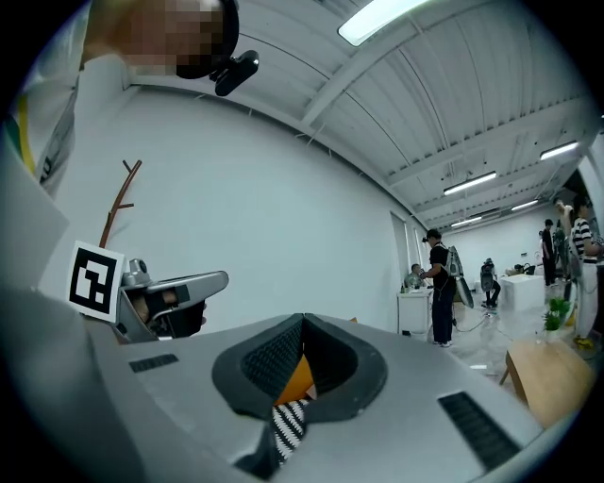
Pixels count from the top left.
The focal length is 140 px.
nearest to cam (pixel (342,310)|pixel (218,237)) ... Pixel (218,237)
depth to pixel (383,158) ... 194 centimetres
depth at pixel (233,136) ... 101 centimetres
Euclidean pixel (286,150)–pixel (233,136) ... 54 centimetres
front-most of pixel (428,191), pixel (286,150) ... Pixel (286,150)
